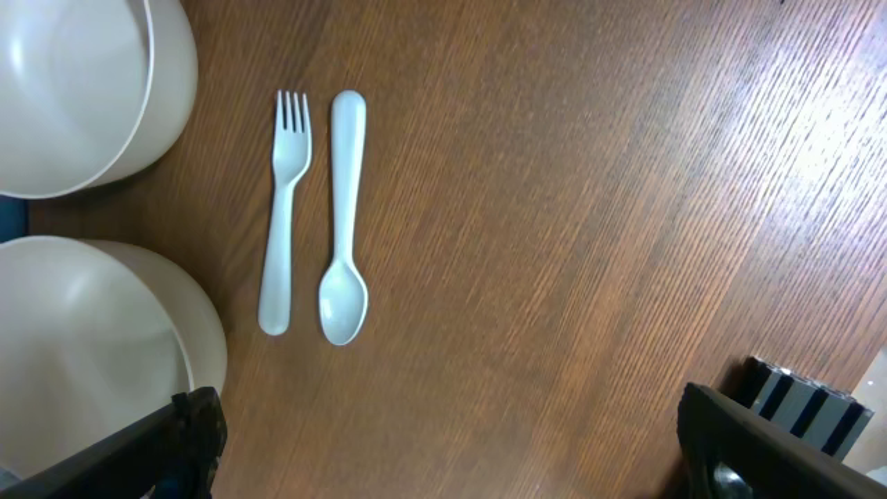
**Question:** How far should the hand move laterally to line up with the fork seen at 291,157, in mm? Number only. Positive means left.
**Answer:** 97

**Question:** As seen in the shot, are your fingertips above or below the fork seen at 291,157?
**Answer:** below

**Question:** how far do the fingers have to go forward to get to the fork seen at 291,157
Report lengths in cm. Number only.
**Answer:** 21.5

